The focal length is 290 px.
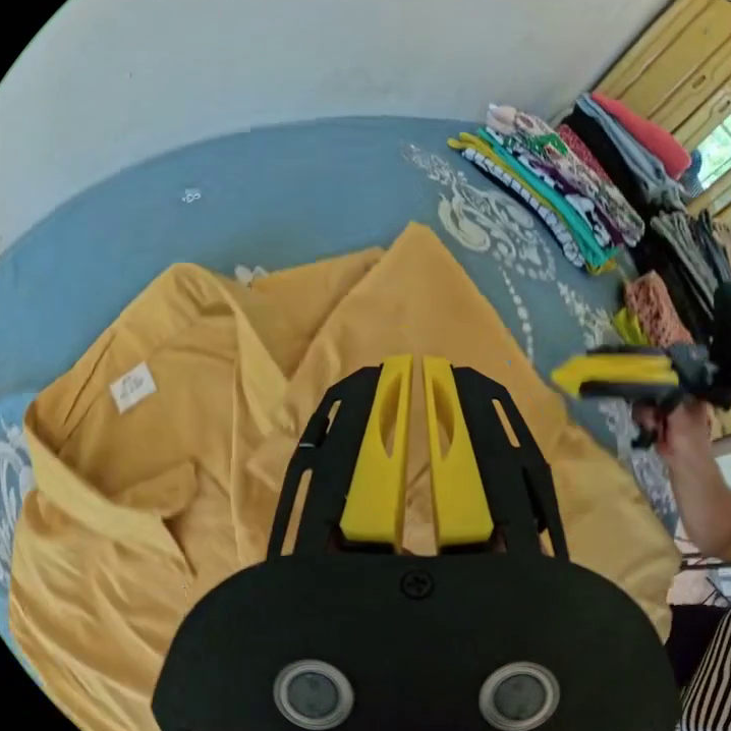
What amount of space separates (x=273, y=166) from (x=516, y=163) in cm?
47.6

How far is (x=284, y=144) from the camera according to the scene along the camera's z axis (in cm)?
38.3

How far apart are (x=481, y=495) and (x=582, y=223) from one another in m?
0.603

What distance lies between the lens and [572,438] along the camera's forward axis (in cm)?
26.5

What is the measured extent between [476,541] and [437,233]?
1.358 feet

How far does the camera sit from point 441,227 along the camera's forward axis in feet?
1.296

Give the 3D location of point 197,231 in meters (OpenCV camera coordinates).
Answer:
(-0.200, -0.151, 0.286)

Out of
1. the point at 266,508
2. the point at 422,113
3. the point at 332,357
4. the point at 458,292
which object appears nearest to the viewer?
the point at 266,508

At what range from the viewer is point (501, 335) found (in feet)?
0.987

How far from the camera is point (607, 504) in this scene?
0.243 m

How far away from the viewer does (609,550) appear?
22.5 centimetres

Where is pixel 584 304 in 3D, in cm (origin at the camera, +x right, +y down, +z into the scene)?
(40.4, -11.8, 42.4)

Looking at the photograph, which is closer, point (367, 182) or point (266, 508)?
point (266, 508)

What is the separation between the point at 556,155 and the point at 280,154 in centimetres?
49.9

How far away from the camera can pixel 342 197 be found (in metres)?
0.363

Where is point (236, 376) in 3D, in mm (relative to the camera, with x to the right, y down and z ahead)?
(-105, 8, 224)

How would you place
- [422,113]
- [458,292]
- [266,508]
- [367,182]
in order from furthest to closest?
[422,113] > [367,182] > [458,292] > [266,508]

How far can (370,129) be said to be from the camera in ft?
1.556

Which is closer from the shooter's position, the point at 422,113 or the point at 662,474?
the point at 662,474

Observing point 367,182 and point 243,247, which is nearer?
point 243,247

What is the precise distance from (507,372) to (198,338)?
30.7 cm

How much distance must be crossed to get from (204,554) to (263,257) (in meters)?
0.283

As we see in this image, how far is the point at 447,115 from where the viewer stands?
0.599 m
